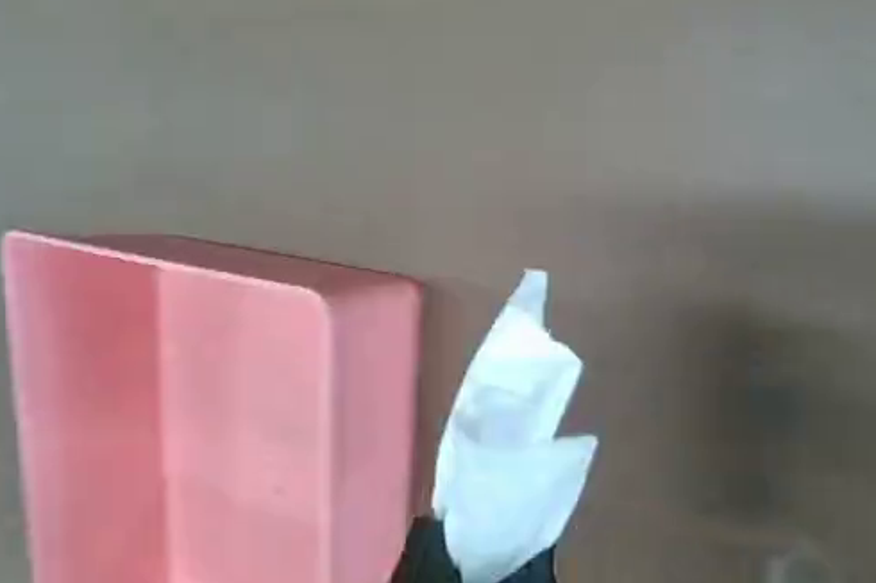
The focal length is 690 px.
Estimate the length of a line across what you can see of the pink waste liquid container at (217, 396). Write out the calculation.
Physical size: about 25.6 cm
Edges: (22, 462), (410, 471)
Apparent size = sqrt((410 - 22)^2 + (471 - 462)^2) = 388 px
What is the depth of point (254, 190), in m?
0.461
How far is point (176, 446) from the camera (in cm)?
53.8
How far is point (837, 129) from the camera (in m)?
0.324
